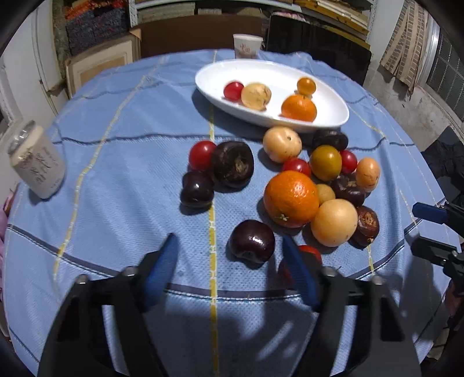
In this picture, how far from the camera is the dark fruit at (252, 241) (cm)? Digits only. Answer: 11.7
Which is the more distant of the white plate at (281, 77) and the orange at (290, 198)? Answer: white plate
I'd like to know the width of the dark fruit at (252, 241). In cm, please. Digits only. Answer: 3.2
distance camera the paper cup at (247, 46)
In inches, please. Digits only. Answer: 12.4
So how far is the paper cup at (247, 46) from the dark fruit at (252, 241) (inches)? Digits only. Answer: 16.6
